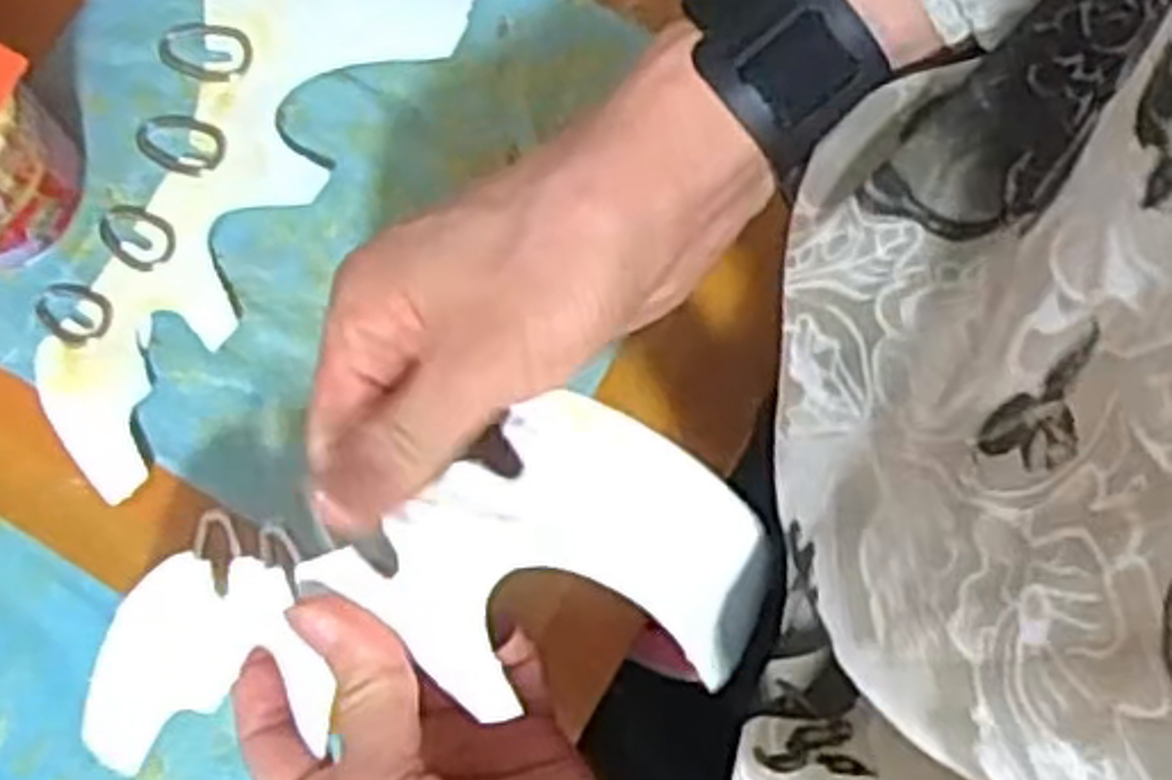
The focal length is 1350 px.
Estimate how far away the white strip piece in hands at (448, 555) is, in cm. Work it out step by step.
Edges: (96, 652), (765, 532)
Physical span ~ 17.6 cm
Span in pixels = sqrt((765 - 96)**2 + (652 - 532)**2) = 680 px
Distance from the camera = focal length * physical span / span in pixels = 1350 * 17.6 / 680 = 34.9 cm
